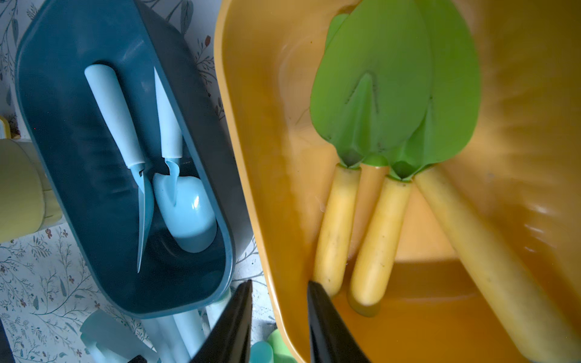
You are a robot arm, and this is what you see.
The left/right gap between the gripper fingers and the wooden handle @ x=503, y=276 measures 5 in to the right.
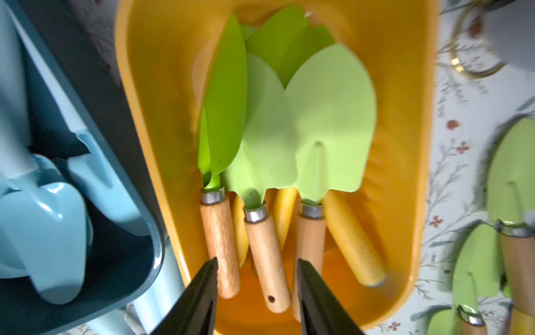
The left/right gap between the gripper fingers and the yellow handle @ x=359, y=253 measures 3 in to the right.
